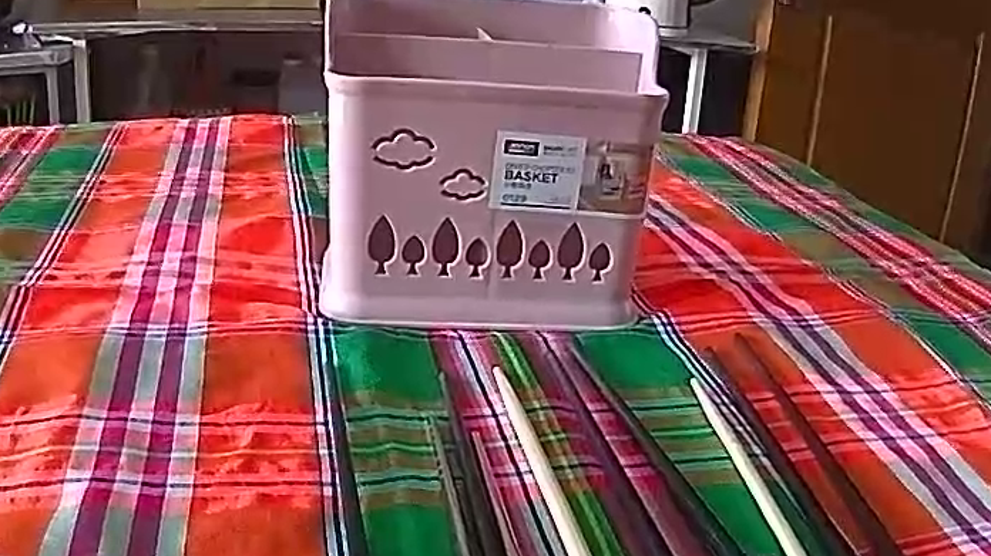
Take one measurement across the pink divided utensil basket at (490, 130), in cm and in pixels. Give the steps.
Real size: about 13.7 cm
Edge pixels: (330, 155), (650, 163)
Apparent size = sqrt((650 - 330)^2 + (163 - 155)^2) = 320 px
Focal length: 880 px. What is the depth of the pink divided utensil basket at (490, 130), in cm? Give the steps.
Depth = focal length * real size / apparent size = 880 * 13.7 / 320 = 37.7 cm
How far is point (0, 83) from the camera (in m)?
1.257
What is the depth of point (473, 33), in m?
0.423
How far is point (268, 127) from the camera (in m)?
0.675
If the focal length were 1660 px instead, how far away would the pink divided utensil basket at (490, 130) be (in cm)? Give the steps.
Depth = focal length * real size / apparent size = 1660 * 13.7 / 320 = 71.1 cm
